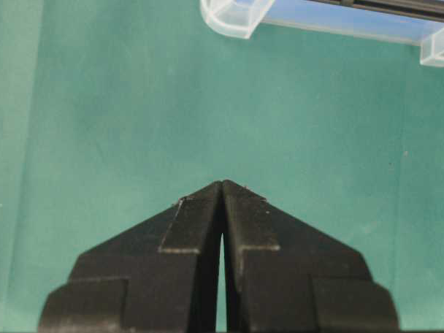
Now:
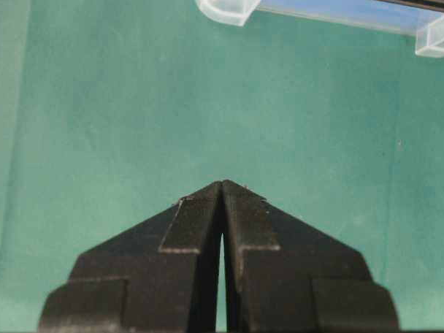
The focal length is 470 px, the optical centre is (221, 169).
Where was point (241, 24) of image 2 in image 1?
[247, 37]
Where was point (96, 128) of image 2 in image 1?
[105, 140]
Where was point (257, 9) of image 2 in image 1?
[262, 21]
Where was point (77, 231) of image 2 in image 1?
[86, 241]
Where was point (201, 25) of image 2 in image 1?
[208, 38]
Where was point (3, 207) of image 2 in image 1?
[14, 218]
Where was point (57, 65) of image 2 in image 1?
[67, 79]
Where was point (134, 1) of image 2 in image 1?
[142, 16]
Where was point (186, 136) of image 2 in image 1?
[193, 147]
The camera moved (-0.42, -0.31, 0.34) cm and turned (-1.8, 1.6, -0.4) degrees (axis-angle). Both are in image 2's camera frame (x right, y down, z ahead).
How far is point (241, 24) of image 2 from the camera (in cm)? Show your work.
Same point in image 1: (247, 37)
Lens distortion: small
Corrected for the turn = (247, 37) rotated by (1.8, -1.6, 0.4) degrees = (235, 21)
Shift in x = 235 - 241 = -6 px, too small to triangulate
Estimated depth ~ 31.1 cm
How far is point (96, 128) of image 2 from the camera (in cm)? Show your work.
Same point in image 1: (105, 140)
Lens distortion: small
Corrected for the turn = (105, 140) rotated by (1.8, -1.6, 0.4) degrees = (91, 124)
Shift in x = 91 - 96 = -5 px, too small to triangulate
Estimated depth ~ 29.9 cm
